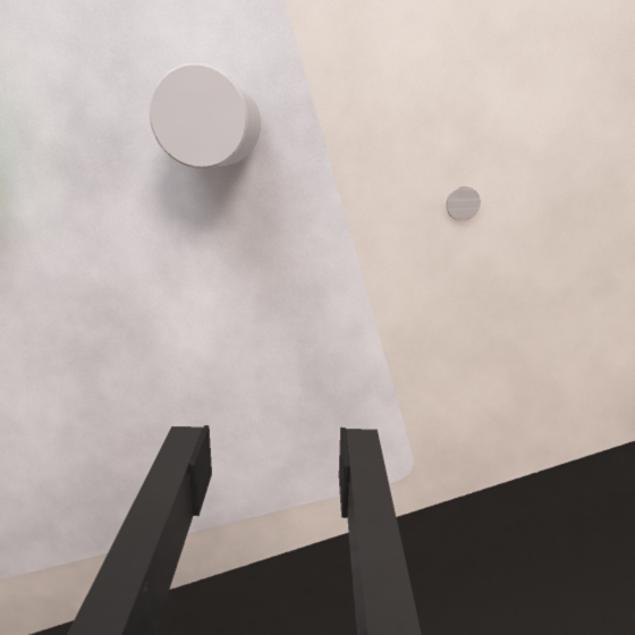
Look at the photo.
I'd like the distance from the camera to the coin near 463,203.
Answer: Around 273 mm.
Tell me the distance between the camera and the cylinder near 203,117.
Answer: Around 213 mm.
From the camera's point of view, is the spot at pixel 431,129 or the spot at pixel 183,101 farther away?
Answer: The spot at pixel 431,129.
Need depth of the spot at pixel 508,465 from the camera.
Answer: Around 327 mm.
